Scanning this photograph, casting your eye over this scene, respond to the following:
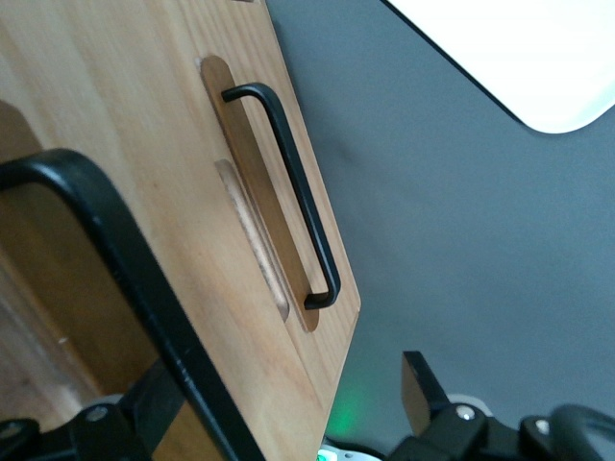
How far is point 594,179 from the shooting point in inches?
11.94

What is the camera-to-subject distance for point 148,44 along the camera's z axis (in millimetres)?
179

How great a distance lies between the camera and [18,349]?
111 mm

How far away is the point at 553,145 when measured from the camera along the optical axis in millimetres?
301

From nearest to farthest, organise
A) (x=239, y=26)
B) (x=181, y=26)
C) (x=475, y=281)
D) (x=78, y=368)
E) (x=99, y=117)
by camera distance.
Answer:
(x=78, y=368)
(x=99, y=117)
(x=181, y=26)
(x=239, y=26)
(x=475, y=281)

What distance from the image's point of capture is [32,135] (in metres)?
0.12

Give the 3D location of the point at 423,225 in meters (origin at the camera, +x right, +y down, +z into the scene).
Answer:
(0.111, -0.006, 0.369)

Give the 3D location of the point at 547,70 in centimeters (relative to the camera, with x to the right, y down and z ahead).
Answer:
(17.7, -12.1, 27.7)

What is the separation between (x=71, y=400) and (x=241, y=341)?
97 millimetres

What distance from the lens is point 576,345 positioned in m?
0.38

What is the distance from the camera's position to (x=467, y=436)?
87 mm

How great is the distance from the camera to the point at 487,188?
33.3 centimetres

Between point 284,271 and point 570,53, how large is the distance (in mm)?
262

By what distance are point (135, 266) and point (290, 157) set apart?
0.15 metres

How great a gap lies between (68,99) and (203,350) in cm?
10.5

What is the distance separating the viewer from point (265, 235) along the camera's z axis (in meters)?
0.26

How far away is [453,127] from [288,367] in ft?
0.78

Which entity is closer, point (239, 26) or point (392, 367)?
point (239, 26)

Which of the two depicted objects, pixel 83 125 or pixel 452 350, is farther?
pixel 452 350

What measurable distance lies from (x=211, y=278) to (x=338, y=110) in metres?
0.22

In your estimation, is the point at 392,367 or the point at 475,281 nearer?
the point at 475,281

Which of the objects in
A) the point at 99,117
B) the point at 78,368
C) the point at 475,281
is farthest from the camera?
the point at 475,281

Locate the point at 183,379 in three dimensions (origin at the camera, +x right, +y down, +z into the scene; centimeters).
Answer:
(-4.2, 4.9, 12.1)
